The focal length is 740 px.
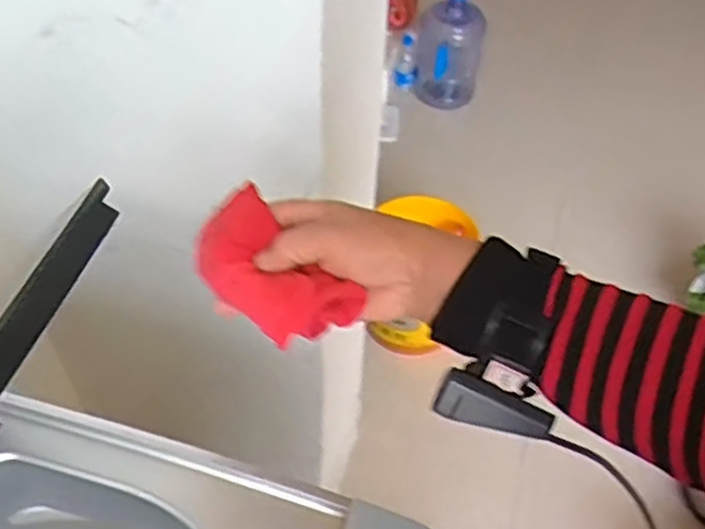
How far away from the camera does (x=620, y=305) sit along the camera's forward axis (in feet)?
1.437

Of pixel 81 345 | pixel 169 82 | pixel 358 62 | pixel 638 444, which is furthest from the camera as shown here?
pixel 81 345

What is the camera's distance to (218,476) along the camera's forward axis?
58.1 centimetres

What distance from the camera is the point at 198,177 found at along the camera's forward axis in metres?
0.819

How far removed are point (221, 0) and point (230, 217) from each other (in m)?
0.248

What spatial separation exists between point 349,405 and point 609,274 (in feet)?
4.595

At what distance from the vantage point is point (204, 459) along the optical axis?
0.585 meters

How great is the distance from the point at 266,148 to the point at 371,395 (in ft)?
2.881

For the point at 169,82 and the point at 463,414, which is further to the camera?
the point at 169,82

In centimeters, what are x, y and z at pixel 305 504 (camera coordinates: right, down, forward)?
(-3.6, 18.5, 57.3)

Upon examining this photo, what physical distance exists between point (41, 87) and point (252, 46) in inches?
10.16

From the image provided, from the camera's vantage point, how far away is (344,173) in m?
1.010

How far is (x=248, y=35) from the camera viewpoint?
0.658m

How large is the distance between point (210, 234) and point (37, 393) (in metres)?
0.838

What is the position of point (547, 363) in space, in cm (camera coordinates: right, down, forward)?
(11.5, 5.8, 43.8)

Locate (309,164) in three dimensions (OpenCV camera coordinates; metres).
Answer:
(-0.043, -0.102, 0.757)

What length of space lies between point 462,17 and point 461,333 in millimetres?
2002

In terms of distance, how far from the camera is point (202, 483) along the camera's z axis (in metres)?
0.576

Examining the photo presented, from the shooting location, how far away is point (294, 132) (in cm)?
72.8

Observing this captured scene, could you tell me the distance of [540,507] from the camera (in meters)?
1.443

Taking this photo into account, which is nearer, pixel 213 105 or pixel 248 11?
pixel 248 11

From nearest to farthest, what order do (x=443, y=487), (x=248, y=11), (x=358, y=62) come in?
(x=248, y=11) → (x=358, y=62) → (x=443, y=487)
